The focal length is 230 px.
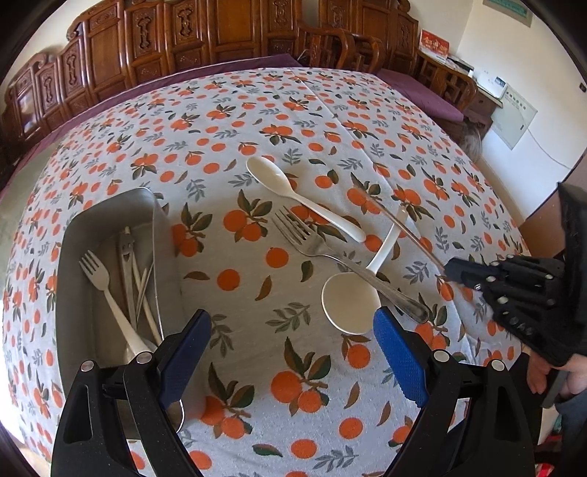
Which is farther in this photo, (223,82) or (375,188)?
(223,82)

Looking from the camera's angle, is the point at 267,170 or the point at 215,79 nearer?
the point at 267,170

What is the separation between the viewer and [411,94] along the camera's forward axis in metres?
0.71

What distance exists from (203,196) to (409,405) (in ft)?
0.99

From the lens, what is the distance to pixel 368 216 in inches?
9.57

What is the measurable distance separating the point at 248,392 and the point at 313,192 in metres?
0.21

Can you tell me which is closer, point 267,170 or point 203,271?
point 203,271

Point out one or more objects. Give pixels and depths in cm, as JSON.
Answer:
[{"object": "small cream plastic spoon", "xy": [301, 198], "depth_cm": 24.0}, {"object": "round bowl", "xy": [350, 304], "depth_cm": 17.4}, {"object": "pale plastic fork", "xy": [106, 293], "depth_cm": 16.3}, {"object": "stainless steel fork", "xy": [313, 244], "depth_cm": 21.9}, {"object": "grey rectangular metal tray", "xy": [109, 217], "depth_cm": 17.8}]

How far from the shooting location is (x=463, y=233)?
0.25 m

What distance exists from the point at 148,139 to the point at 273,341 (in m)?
0.37

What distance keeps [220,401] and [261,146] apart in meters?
0.30

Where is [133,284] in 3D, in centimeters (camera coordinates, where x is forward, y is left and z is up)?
(17.9, 15.7, -3.4)

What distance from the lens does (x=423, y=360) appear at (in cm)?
6.9

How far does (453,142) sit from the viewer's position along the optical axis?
0.38 m

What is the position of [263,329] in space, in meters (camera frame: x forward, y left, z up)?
(0.178, 0.025, -0.066)

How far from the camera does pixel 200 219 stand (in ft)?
0.73

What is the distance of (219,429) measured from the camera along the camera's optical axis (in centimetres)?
13.2

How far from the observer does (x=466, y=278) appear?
0.15 metres
